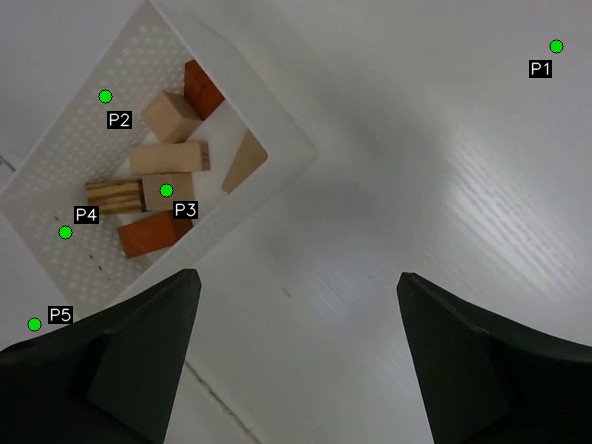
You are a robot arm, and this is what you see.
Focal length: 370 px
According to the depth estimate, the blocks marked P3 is 12.0 inches from the camera.
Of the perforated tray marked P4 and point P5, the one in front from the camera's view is the perforated tray marked P4.
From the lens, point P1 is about 9.0 inches away.
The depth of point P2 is 9.7 inches.
